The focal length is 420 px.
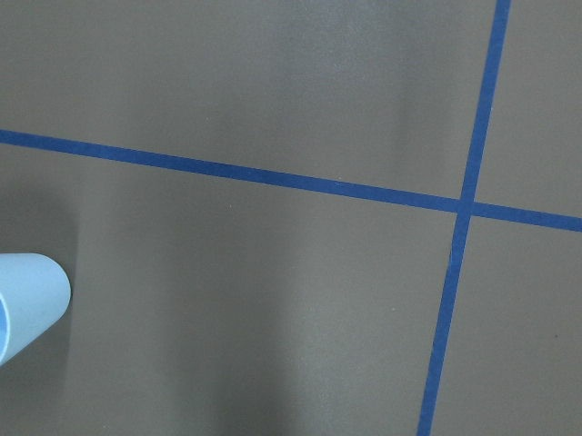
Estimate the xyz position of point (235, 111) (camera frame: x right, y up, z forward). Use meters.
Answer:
(-0.040, 0.077, 0.305)

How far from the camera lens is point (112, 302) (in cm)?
31.8

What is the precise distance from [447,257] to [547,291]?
7.7cm

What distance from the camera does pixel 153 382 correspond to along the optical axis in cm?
32.1

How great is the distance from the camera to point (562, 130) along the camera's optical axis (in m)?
0.298

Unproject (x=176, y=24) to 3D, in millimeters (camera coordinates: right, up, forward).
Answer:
(-82, 138, 302)

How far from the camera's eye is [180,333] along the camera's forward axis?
31.8cm

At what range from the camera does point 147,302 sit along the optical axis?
1.039 feet

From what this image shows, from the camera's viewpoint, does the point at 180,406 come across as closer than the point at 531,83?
No

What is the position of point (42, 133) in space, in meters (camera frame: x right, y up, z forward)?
(-0.185, 0.061, 0.311)

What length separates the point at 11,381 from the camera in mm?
325

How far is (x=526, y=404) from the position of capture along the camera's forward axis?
0.313 m

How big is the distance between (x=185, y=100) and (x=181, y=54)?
33mm

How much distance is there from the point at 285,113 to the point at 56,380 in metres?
0.269

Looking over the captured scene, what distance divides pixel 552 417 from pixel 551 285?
101 mm

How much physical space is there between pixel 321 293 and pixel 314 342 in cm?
3.8

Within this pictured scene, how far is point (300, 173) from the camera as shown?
1.006 ft

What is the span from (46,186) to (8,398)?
17.0 centimetres

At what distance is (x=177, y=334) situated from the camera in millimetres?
318
